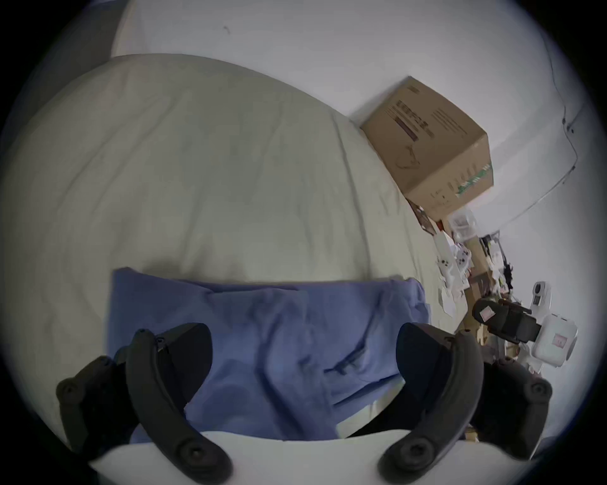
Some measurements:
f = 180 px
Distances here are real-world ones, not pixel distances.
straight-line distance the spot at pixel (x=186, y=329) to the spot at pixel (x=210, y=310) ... 79 mm
the spot at pixel (x=219, y=116) z-depth ... 270 mm
depth of the spot at pixel (x=358, y=208) ... 377 mm
the spot at pixel (x=291, y=180) camera range ... 291 mm
nearer to lens (the spot at pixel (x=210, y=310) / the spot at pixel (x=416, y=225)) ... the spot at pixel (x=210, y=310)
